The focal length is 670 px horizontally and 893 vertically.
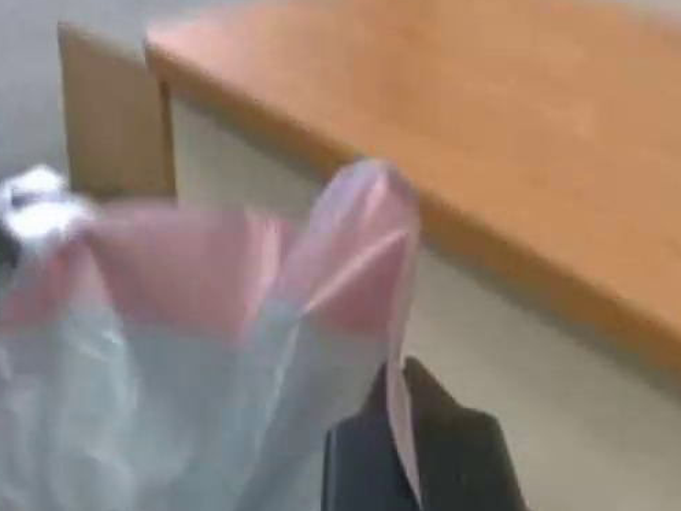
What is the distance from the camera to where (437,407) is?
0.432 feet

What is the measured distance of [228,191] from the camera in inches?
16.62

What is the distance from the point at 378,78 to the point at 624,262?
181 millimetres

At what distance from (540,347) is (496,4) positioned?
299 mm

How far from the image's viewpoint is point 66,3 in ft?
6.70

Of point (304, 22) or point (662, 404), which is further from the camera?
point (304, 22)

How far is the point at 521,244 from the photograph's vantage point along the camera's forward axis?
0.28 m

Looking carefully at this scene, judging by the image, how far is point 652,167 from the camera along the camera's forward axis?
34.0 centimetres

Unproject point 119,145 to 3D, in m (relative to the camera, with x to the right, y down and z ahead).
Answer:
(-0.366, -0.134, 1.131)

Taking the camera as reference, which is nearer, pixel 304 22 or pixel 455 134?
pixel 455 134

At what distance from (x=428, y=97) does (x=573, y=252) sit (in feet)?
0.45

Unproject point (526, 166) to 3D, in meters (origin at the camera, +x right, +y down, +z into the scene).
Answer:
(0.092, -0.032, 0.332)

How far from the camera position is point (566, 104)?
0.39m

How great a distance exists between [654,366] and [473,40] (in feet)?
0.85

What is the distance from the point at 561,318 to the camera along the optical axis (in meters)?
0.28

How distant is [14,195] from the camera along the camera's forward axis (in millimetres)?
1125

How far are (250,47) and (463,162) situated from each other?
16.4cm

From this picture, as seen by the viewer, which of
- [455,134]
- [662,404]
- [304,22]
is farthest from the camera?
[304,22]

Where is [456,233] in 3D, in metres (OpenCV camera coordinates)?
(0.052, -0.007, 0.299)

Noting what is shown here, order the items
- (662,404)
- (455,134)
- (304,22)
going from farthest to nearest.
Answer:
(304,22)
(455,134)
(662,404)

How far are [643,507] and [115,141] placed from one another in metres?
1.02

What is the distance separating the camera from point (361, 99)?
0.38 meters

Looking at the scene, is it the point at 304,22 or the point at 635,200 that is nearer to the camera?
the point at 635,200
